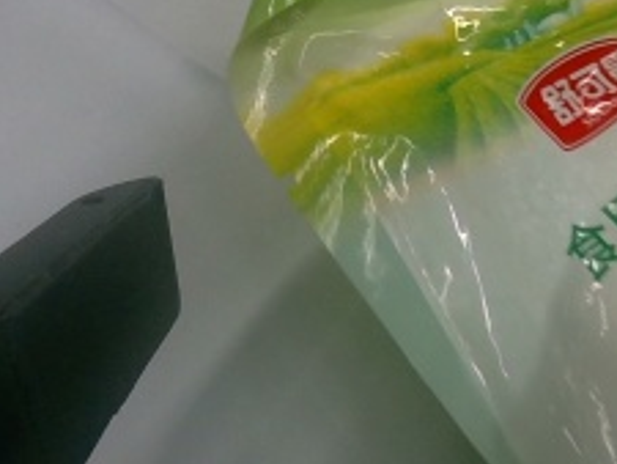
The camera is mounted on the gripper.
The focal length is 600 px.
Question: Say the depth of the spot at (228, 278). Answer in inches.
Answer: 5.1 in

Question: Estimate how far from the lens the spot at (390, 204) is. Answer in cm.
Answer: 11.2 cm

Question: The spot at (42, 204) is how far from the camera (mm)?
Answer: 134 mm

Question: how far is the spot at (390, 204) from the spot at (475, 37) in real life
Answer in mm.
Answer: 44 mm

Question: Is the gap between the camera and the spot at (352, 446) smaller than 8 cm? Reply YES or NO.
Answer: NO

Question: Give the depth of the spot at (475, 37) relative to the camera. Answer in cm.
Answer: 12.4 cm

